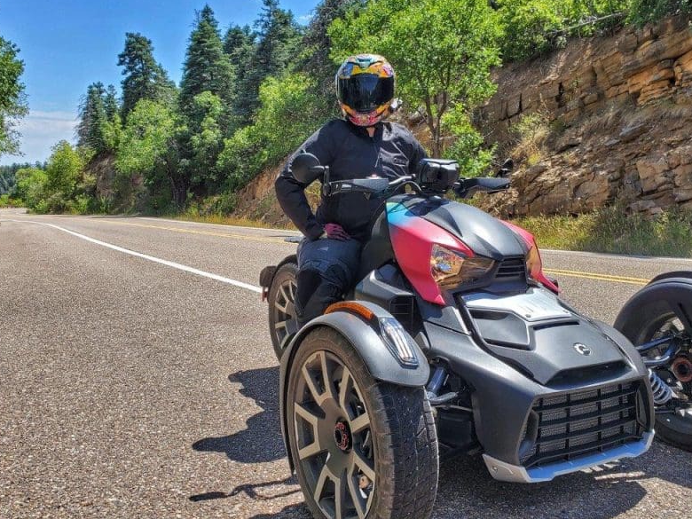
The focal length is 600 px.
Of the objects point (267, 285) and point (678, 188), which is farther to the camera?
point (678, 188)

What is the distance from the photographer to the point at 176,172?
5627cm

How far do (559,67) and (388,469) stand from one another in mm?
24976

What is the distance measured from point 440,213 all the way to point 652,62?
1967 centimetres

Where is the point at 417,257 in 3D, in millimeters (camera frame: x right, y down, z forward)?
(338, -8, 2849)

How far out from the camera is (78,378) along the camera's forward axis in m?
4.54

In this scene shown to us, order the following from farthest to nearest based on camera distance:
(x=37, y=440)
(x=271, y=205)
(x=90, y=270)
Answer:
(x=271, y=205), (x=90, y=270), (x=37, y=440)

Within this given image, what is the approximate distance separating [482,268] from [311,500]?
127cm

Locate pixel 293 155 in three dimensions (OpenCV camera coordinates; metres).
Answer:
(-0.30, -0.59, 3.43)

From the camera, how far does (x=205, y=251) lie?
45.5ft

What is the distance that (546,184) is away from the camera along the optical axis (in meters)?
19.6

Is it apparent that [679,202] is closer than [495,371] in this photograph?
No

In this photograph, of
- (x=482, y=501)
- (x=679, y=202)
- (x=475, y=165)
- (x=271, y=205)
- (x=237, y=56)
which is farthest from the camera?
(x=237, y=56)

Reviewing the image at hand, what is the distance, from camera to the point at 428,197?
10.5ft

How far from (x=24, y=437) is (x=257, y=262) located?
8102 millimetres

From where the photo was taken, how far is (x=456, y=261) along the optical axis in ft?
9.12

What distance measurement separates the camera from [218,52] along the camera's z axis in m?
59.9

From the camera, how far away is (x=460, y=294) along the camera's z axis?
9.06ft

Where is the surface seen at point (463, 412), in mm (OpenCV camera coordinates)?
(486, 630, 2485)

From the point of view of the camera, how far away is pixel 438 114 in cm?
2463

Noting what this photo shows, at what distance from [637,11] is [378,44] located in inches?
392

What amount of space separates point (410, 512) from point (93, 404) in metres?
2.69
